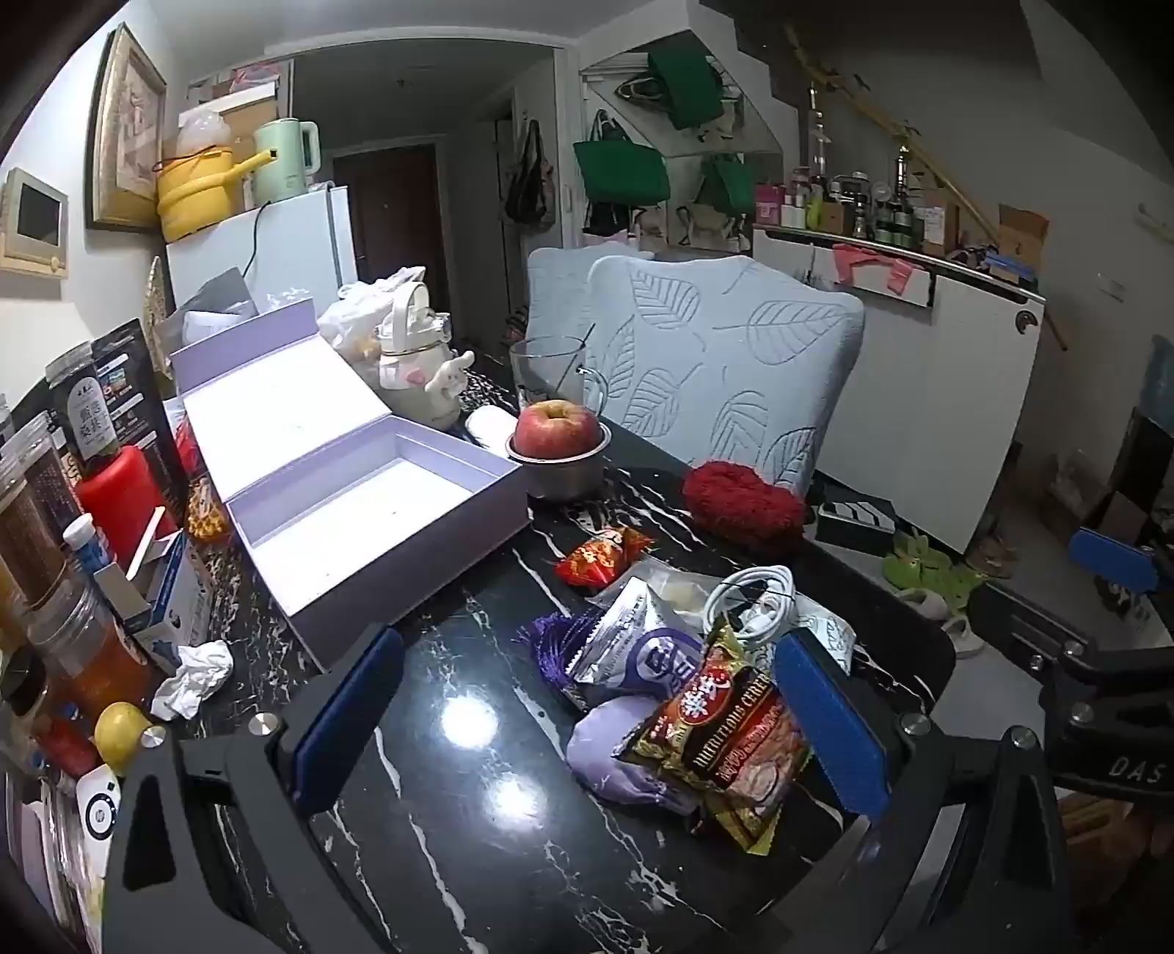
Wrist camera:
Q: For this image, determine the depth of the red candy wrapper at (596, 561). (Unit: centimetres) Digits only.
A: 30.7
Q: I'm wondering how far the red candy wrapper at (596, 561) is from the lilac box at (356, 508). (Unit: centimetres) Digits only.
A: 26.7
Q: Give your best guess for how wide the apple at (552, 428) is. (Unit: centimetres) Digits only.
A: 7.4
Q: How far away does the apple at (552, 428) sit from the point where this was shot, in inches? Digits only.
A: 14.8
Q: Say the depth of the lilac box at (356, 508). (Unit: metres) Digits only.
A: 0.418
